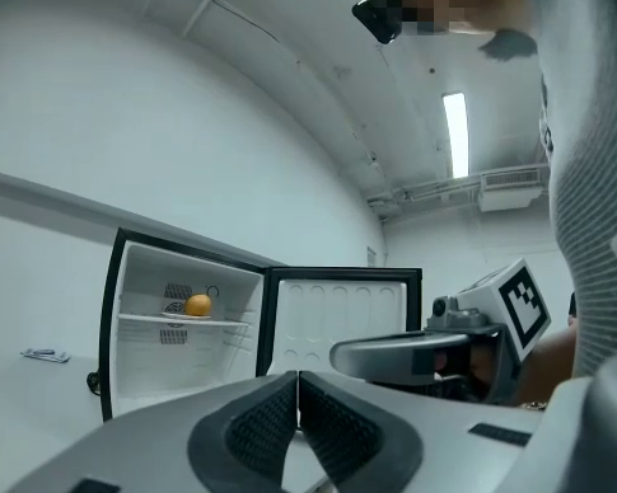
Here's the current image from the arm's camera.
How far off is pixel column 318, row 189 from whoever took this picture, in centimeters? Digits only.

206.2

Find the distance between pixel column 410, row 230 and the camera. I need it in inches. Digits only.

132.8

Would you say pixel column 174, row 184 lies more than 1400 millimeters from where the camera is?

no

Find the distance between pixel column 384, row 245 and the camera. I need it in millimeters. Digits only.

3580

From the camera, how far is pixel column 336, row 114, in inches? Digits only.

75.0

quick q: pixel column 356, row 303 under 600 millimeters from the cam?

yes

